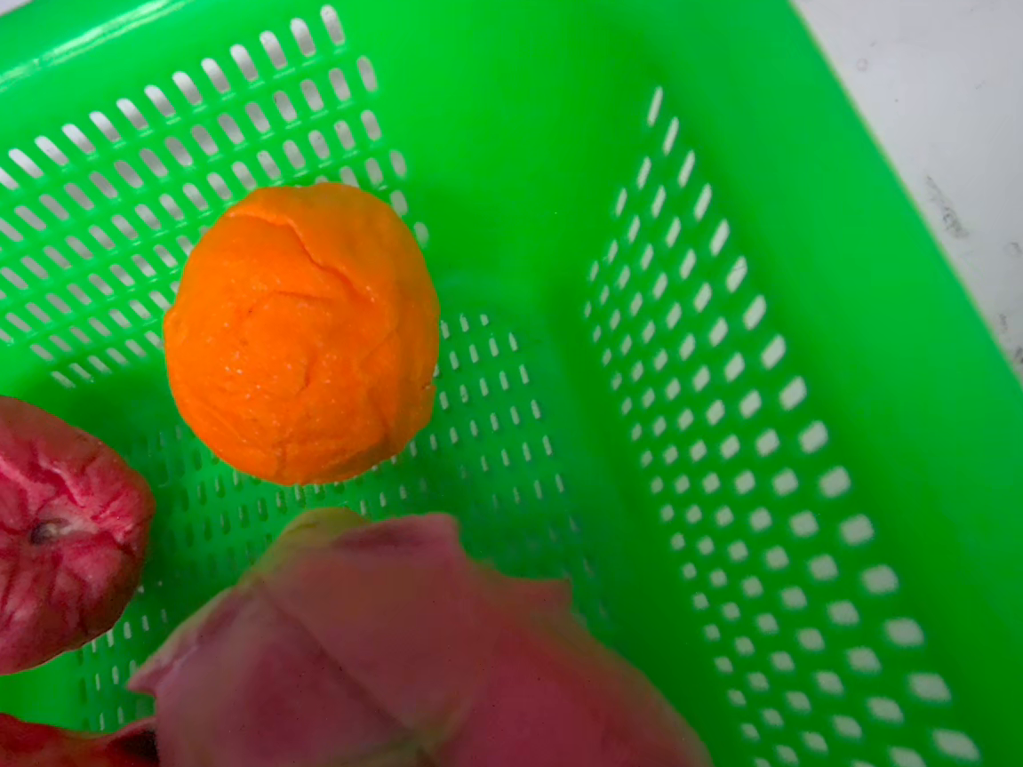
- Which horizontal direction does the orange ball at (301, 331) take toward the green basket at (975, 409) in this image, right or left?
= right
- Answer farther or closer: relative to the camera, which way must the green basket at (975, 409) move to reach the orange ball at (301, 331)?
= farther
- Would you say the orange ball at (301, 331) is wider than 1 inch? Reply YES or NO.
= YES
